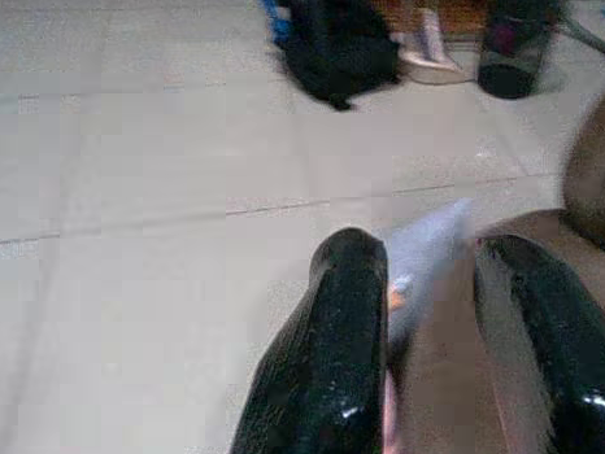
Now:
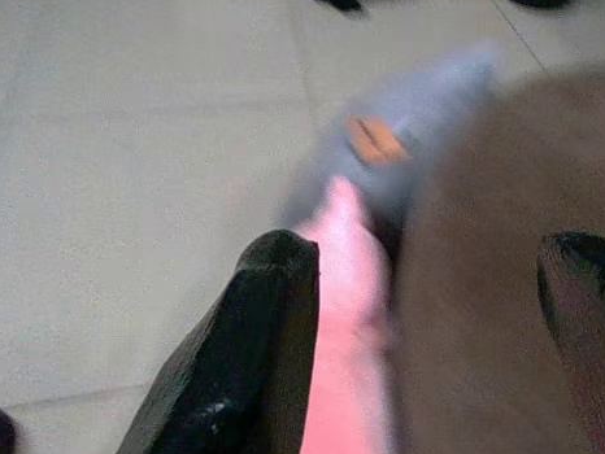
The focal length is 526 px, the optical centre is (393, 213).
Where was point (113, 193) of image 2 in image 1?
[150, 300]
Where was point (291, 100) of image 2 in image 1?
[296, 202]
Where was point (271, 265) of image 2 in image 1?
on the gripper
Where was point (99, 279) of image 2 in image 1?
[145, 381]
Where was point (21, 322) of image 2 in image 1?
[85, 423]
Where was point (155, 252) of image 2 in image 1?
[190, 353]
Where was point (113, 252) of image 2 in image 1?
[155, 355]
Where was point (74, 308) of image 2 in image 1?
[127, 408]
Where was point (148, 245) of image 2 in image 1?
[184, 347]
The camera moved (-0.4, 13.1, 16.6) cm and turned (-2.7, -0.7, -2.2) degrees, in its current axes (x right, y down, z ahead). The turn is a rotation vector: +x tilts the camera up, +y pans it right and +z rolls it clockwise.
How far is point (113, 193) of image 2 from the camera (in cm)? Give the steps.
In image 1: (150, 300)
Lens distortion: small
Corrected for the turn = (150, 300) rotated by (2.7, 0.7, 2.2) degrees = (157, 265)
Parallax in y = 265 - 193 = 72 px
Pixels from centre = 265 - 213 = 52 px
Depth = (focal length * move down - pixels from centre * move ahead) / parallax = (526 * 13.1 - 52 * 16.6) / 72 = (6890.6 - 863.2) / 72 = 6027.4 / 72 = 83.7 cm
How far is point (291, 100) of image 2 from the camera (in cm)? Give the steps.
In image 1: (296, 202)
Lens distortion: small
Corrected for the turn = (296, 202) rotated by (2.7, 0.7, 2.2) degrees = (303, 174)
Parallax in y = 174 - 100 = 74 px
Pixels from centre = 174 - 213 = -39 px
Depth = (focal length * move down - pixels from centre * move ahead) / parallax = (526 * 13.1 - (-39) * 16.6) / 74 = (6890.6 - (-647.4)) / 74 = 7538 / 74 = 101.9 cm
